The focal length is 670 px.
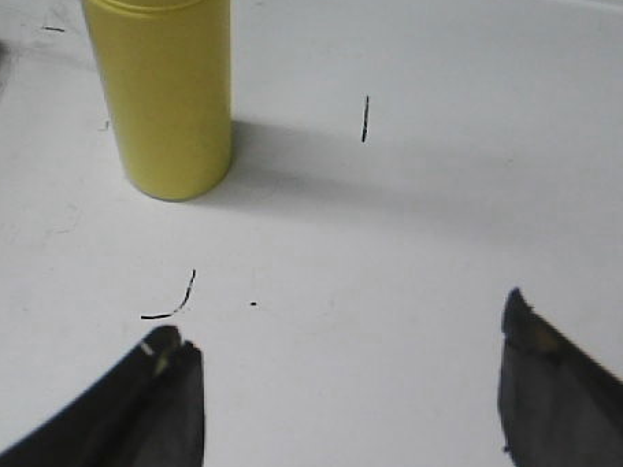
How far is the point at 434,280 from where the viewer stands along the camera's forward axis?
37.9cm

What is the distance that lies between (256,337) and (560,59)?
298 millimetres

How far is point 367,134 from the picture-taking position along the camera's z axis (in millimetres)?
424

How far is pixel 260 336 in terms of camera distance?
1.160ft

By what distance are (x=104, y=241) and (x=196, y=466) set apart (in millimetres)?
273

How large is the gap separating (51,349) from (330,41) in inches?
10.36

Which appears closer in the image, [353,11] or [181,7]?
[181,7]

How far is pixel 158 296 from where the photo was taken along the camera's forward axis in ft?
1.175

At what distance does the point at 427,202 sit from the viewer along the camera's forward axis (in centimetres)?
40.4

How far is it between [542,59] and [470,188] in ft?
0.432

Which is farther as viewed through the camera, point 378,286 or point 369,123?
point 369,123

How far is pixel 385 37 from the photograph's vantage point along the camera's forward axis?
1.529 feet

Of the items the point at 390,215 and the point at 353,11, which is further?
the point at 353,11

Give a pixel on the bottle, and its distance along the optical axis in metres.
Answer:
[162,43], 0.274 metres

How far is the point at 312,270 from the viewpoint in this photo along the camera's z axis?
0.374 meters

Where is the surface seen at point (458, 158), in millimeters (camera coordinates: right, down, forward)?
(93, -48, 423)

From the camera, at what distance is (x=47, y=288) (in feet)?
1.160

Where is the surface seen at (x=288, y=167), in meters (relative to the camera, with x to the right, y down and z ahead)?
(-0.014, -0.040, 0.406)
